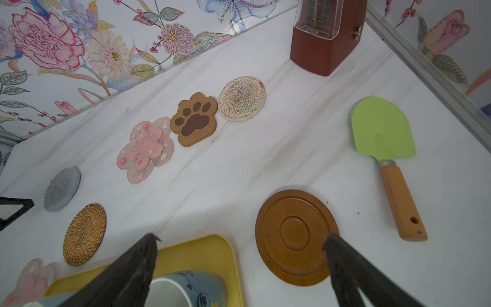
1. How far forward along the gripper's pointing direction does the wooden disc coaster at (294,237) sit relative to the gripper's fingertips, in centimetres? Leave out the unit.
9.4
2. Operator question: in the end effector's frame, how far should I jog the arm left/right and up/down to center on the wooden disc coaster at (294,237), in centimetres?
right: 7.8, down: 12.2
